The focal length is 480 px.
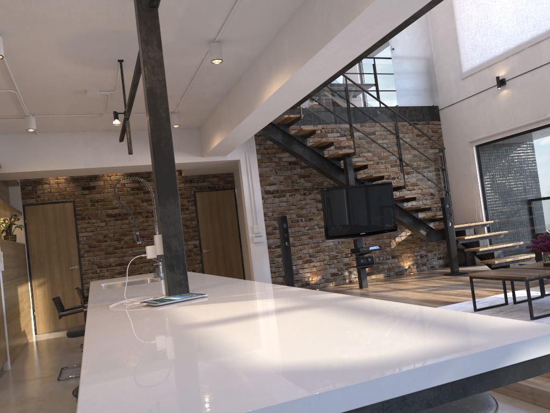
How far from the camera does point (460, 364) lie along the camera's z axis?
75cm

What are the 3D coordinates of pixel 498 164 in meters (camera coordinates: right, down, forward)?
(3.64, -0.80, 7.75)

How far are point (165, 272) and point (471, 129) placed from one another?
23.7 ft

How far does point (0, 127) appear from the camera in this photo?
5.91 m

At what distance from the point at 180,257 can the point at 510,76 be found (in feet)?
22.5

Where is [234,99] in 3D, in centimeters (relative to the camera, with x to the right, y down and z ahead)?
(-46, -130, 544)

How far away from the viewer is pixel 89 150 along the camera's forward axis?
658 cm

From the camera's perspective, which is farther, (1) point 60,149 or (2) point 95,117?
(1) point 60,149

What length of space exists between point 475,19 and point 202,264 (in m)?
6.26

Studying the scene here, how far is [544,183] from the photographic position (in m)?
7.00

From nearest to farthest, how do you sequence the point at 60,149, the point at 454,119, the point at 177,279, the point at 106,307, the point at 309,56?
the point at 106,307, the point at 177,279, the point at 309,56, the point at 60,149, the point at 454,119

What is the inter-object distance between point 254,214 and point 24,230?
12.4 ft

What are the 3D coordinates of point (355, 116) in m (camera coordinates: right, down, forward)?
(1.19, -1.43, 7.03)

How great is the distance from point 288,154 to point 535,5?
4.13 m

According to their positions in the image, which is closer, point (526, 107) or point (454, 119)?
point (526, 107)

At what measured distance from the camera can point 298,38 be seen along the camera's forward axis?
3.76m

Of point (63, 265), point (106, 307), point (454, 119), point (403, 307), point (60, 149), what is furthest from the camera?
point (454, 119)

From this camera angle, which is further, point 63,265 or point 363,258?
point 63,265

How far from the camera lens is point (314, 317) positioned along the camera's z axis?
1253mm

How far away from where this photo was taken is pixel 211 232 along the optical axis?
8.88m

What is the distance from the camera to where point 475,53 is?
25.8 feet

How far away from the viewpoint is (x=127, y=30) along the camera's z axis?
12.3 ft

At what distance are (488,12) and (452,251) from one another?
3840 millimetres
